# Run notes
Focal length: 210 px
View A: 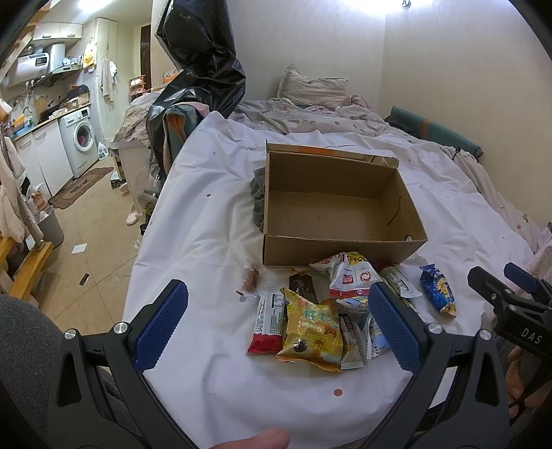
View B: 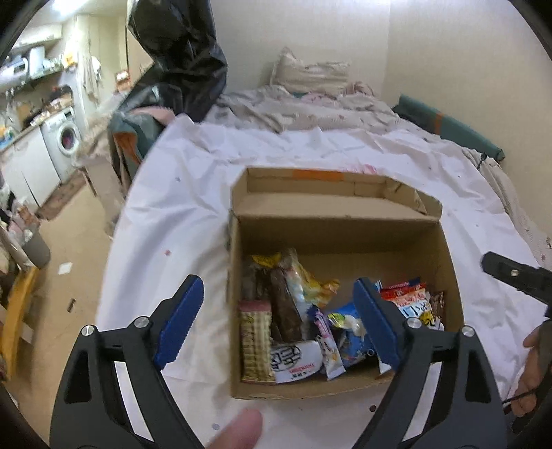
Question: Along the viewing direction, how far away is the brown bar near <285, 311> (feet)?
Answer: 0.7 feet

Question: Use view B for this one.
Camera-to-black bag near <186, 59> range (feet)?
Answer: 2.1 feet

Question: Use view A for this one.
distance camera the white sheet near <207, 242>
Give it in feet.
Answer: 1.3 feet

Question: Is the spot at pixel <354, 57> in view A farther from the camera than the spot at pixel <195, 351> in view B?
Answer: Yes

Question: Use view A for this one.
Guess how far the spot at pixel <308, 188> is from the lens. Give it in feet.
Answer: 1.5 feet

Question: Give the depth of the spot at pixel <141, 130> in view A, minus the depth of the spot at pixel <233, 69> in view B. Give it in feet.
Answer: -1.6 feet

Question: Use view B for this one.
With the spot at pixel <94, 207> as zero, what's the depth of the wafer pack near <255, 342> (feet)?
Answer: -3.2 feet

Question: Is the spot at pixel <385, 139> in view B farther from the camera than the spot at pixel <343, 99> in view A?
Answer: No

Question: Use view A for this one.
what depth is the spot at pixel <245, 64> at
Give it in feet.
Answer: 4.3 feet

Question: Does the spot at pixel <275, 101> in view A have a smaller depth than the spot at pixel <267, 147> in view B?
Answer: No

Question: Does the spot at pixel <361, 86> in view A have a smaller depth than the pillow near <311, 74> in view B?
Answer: No

